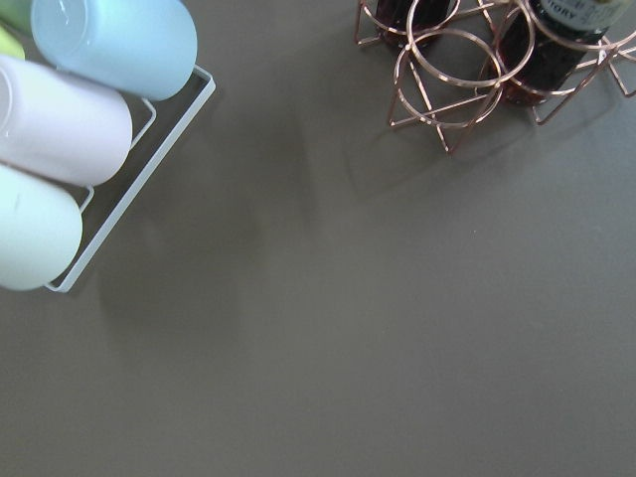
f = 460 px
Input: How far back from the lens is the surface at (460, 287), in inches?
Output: 15.5
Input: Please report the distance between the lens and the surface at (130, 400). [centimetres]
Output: 37.2
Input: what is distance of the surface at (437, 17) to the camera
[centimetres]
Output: 40.2
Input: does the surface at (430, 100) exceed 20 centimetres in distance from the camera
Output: yes
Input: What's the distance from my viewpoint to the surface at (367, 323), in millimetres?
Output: 386
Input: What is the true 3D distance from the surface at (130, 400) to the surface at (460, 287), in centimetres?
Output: 28.7
